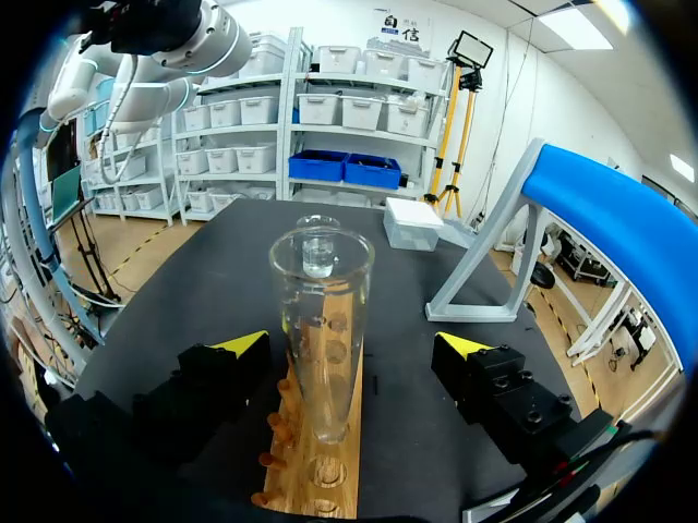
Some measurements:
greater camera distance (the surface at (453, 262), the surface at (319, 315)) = The surface at (453, 262).
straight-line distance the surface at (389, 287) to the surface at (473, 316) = 14 cm.
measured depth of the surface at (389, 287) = 36 cm.
